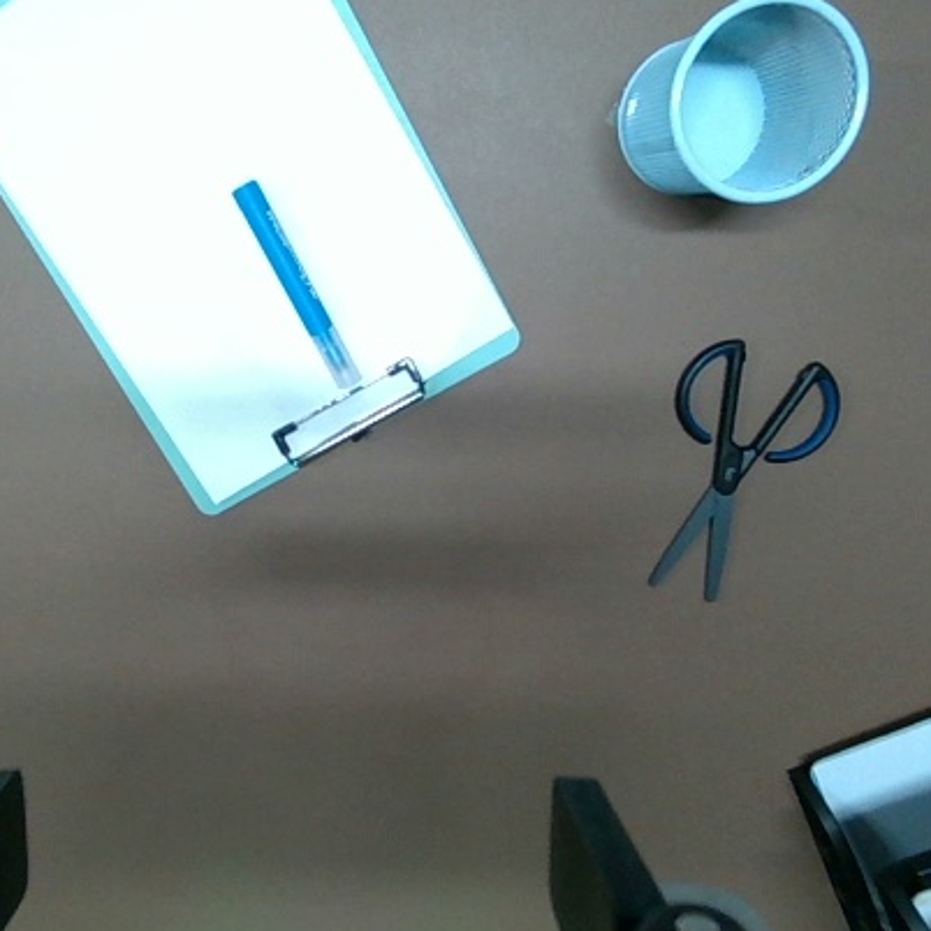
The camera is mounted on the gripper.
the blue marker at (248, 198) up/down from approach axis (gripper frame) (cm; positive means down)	-17.3
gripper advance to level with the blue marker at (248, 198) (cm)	35.8
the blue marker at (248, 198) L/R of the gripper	left
